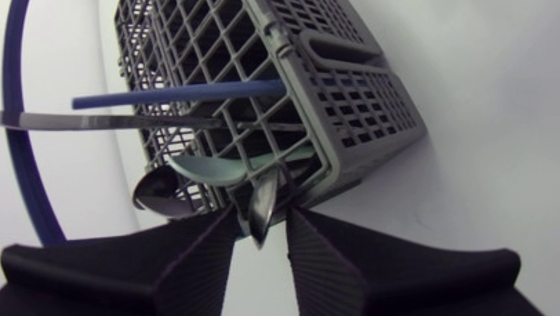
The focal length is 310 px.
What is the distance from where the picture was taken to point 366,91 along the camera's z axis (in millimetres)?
156

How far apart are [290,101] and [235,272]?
307 mm

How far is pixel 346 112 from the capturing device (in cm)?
13.8

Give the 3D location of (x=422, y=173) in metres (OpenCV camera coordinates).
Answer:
(0.098, 0.012, 0.200)

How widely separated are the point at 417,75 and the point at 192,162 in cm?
15.4

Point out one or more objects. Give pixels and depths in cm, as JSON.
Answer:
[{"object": "thin blue stick", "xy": [177, 94], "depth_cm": 10.1}, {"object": "knife", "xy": [39, 119], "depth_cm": 9.2}, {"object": "cutlery basket", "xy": [363, 112], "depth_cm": 14.9}]

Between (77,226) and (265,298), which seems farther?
(77,226)

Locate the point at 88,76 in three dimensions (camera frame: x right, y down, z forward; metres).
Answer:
(-0.457, -0.188, 0.630)

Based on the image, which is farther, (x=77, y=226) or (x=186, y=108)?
(x=77, y=226)

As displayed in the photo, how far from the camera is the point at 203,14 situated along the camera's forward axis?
0.15m

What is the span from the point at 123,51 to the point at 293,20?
0.16m

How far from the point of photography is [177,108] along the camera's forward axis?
0.556 ft

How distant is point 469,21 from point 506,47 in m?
0.03

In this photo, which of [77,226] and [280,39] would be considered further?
[77,226]

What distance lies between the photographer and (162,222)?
0.50 meters

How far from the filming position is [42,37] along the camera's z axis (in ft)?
1.83

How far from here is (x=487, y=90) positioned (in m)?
0.16

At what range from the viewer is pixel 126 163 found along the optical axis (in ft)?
1.93
